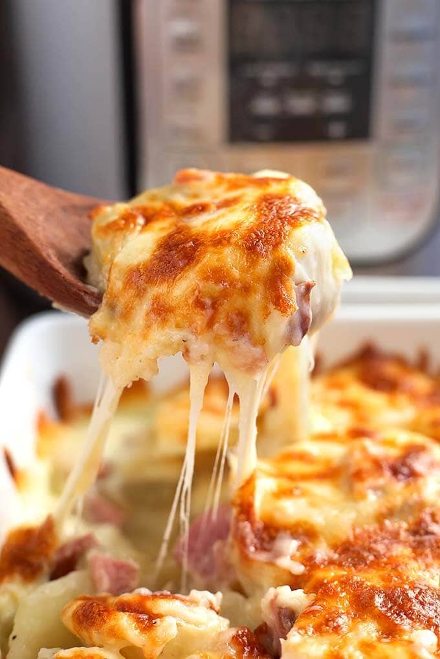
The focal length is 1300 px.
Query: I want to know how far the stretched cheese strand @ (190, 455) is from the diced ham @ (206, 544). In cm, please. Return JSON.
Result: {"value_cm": 4.7}
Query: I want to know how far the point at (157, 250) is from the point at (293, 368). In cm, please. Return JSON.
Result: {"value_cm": 8.7}
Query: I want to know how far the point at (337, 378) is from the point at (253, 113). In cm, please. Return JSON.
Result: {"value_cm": 11.3}
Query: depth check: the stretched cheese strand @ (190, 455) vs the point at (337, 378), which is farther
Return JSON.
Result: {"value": "point at (337, 378)"}
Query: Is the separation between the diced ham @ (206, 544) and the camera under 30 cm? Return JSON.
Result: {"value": false}
